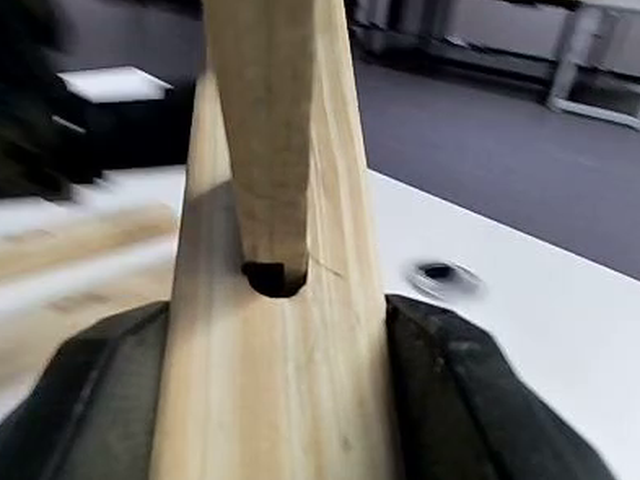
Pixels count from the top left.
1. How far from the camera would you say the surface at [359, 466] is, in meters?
Roughly 0.075 meters from the viewpoint.
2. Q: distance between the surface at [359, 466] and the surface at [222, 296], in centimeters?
3.7 centimeters or so.
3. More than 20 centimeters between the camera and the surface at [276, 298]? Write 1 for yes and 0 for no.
0
